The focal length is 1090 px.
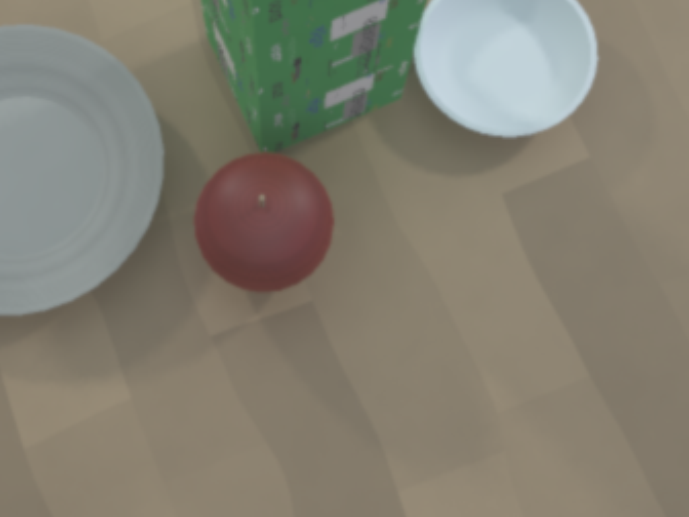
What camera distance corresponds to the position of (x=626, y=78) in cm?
56.1

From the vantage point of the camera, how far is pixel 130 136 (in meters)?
0.528

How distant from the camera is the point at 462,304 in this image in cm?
53.0

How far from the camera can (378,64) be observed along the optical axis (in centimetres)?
49.3

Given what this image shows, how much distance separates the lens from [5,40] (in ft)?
1.748

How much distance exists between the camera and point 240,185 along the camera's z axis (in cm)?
47.8

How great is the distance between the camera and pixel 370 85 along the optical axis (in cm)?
51.3
